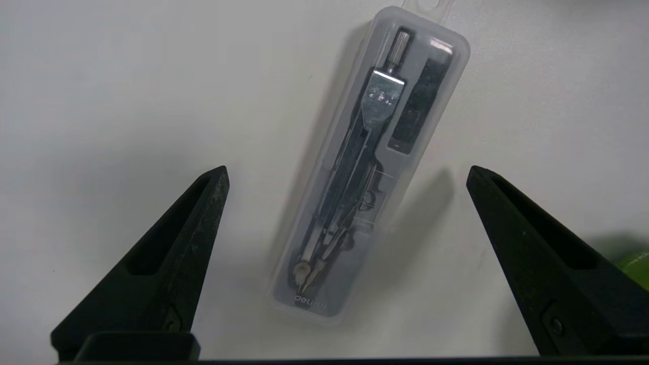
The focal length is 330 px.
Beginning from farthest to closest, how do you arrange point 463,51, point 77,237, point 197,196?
point 77,237 → point 463,51 → point 197,196

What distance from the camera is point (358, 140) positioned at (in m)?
0.126

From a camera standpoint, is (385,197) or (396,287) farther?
(396,287)

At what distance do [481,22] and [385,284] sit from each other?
4.73 inches

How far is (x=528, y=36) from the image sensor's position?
0.416 ft

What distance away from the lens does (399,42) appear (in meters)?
0.117

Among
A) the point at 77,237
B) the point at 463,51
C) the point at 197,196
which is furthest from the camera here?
the point at 77,237

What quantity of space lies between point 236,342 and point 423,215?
11.5 cm

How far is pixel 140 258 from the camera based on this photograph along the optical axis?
80 millimetres

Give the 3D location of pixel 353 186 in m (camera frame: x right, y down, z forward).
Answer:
(0.012, 0.001, 0.132)

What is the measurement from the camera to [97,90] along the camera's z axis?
0.450 feet

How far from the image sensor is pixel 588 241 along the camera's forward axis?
0.148 meters

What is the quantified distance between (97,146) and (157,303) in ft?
0.353

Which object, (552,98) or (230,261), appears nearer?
(552,98)

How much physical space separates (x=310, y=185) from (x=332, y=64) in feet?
0.169

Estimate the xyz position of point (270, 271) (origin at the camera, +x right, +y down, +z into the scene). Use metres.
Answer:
(-0.026, 0.042, 0.158)

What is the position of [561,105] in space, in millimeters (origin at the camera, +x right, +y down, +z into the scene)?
(98, -33, 133)

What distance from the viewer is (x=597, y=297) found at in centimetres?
6.9

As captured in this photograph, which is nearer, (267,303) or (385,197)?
(385,197)

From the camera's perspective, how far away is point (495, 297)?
0.517ft

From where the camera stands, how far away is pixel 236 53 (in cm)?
13.2

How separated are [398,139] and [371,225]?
1.48 inches

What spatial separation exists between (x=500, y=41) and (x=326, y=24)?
0.069 m
